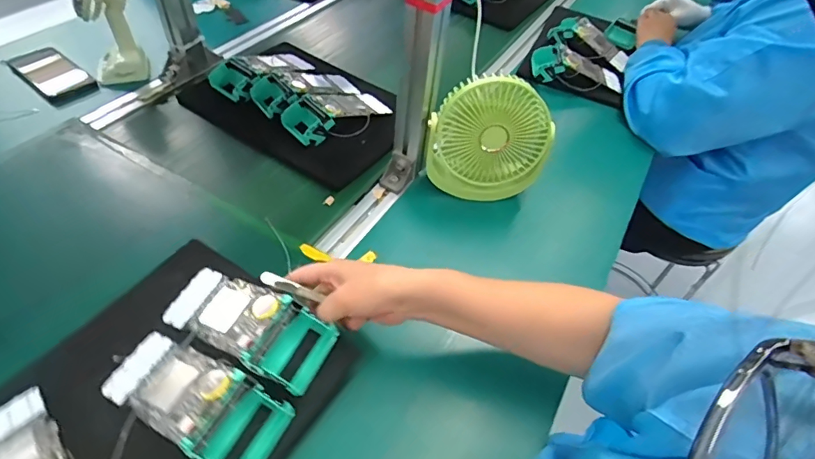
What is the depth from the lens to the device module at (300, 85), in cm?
77.1
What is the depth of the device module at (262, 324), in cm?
45.3
